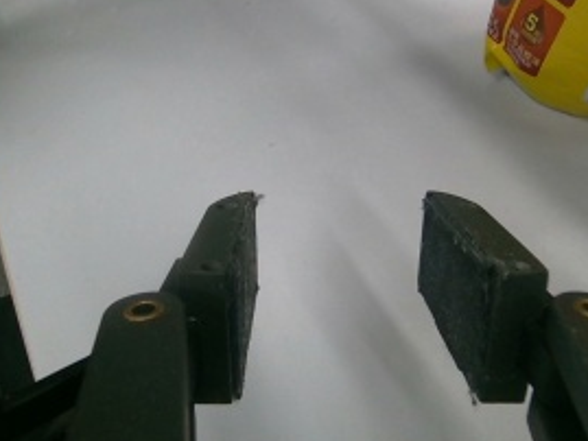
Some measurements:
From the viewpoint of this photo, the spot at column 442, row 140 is 167 millimetres away.
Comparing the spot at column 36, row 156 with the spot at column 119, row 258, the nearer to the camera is the spot at column 119, row 258.
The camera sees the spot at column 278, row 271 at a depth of 156 millimetres.
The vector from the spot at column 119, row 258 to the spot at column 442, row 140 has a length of 123 millimetres.
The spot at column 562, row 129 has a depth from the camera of 160 millimetres.
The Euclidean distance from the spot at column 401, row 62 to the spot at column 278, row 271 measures 100 millimetres.
